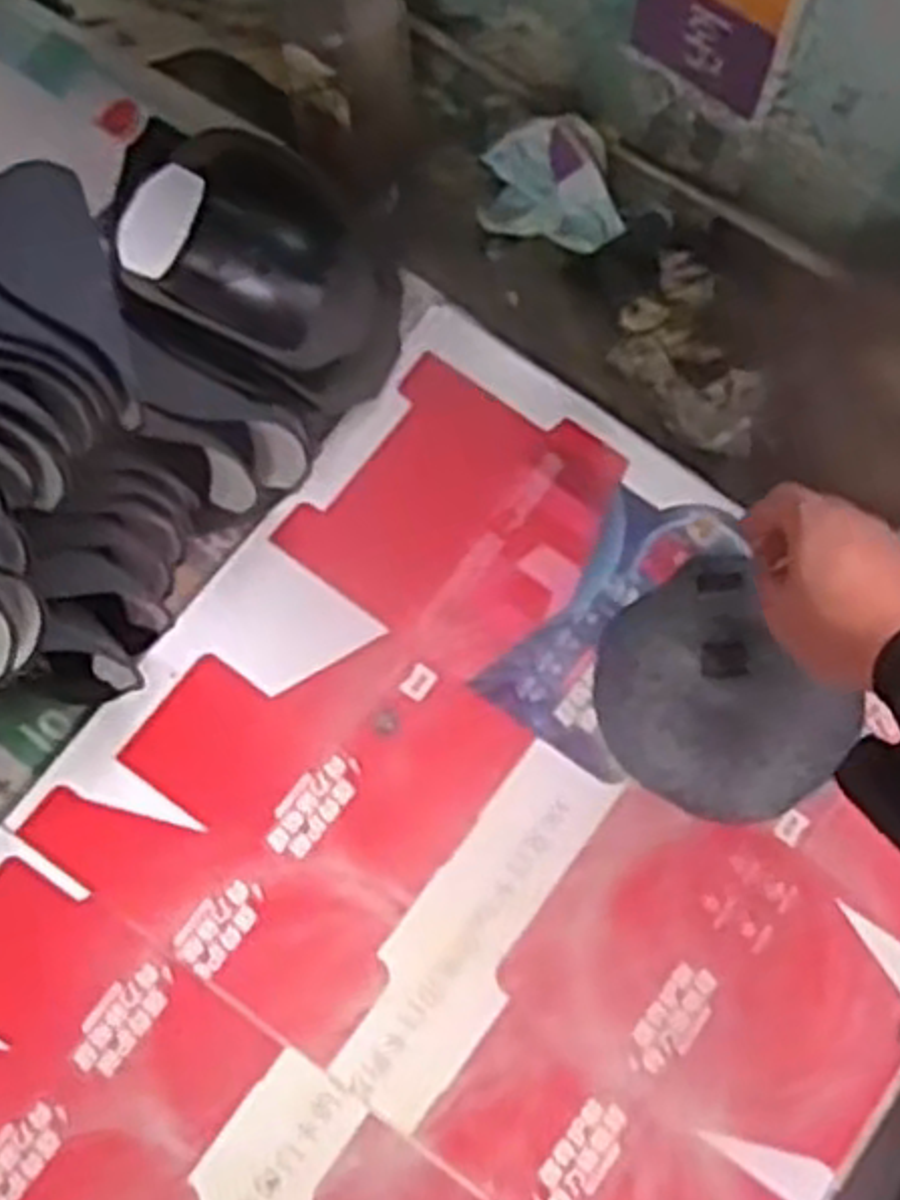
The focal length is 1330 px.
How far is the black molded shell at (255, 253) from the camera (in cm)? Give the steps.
Endpoints: (120, 190), (398, 335)
True size ≈ 17.7 cm
Size in the image = √((398 - 120)² + (335 - 190)²) = 314 px
Depth = focal length × true size / size in the image = 1330 × 17.7 / 314 = 75.0 cm
